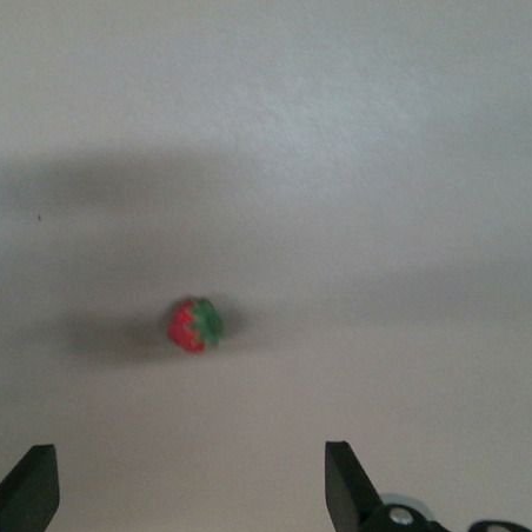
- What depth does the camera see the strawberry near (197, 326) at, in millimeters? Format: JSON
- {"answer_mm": 270}
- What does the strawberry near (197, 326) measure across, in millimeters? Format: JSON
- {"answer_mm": 30}
